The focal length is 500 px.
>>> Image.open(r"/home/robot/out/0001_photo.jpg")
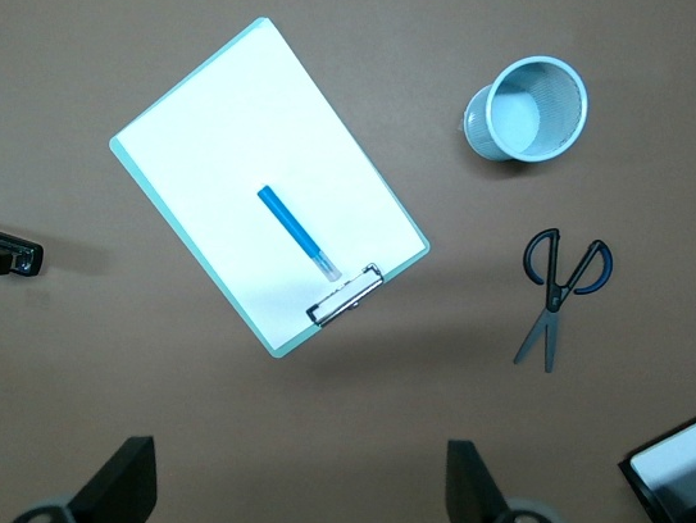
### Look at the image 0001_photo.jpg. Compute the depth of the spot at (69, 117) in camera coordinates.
approx. 54.2 cm

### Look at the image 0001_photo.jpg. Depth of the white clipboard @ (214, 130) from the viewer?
approx. 54.0 cm

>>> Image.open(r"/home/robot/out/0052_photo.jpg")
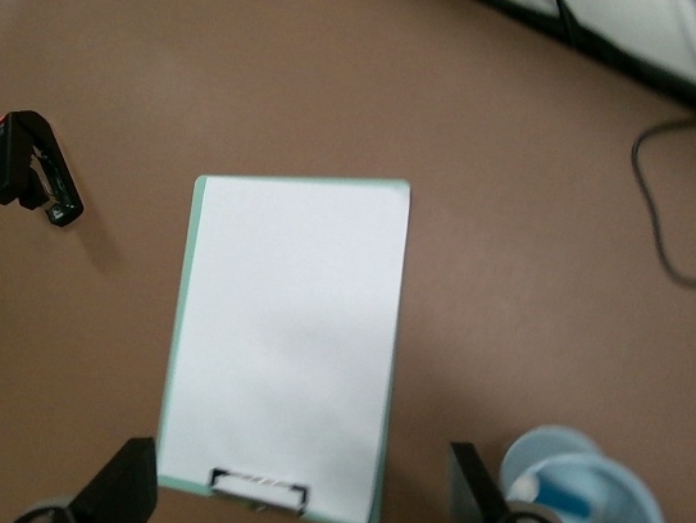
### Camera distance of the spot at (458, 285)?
approx. 43.0 cm

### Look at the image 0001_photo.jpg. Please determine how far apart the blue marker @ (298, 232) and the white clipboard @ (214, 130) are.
approx. 14.4 cm

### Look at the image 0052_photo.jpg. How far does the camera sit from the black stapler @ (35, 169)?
approx. 53.0 cm

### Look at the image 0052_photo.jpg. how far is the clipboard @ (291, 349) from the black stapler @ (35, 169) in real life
approx. 34.8 cm

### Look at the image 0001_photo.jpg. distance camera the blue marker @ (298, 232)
approx. 54.3 cm

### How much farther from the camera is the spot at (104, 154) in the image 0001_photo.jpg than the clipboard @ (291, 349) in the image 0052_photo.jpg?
9.1 cm

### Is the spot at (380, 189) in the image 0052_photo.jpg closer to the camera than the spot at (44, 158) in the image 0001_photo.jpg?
yes

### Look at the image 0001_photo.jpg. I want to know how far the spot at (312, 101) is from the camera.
approx. 53.5 cm

